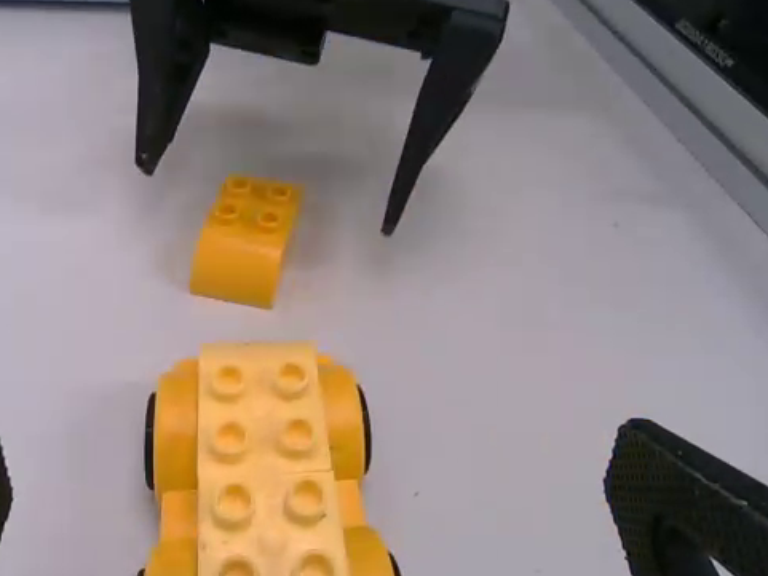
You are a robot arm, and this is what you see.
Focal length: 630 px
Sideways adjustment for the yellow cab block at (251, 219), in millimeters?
left by 21 millimeters
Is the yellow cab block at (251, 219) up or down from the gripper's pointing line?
down
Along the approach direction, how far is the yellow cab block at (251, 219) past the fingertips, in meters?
0.14 meters
